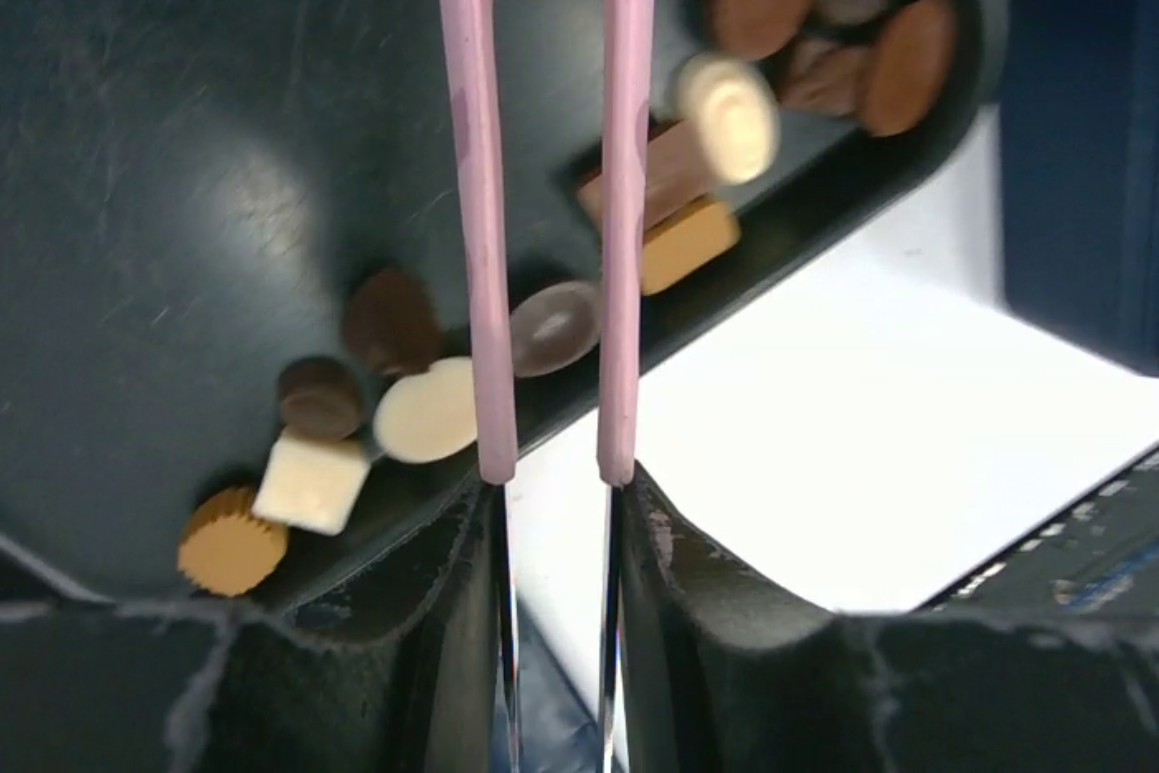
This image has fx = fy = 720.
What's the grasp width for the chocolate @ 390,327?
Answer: About 0.028 m.
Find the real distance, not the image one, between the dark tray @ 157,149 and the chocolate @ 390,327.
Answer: About 0.072 m.
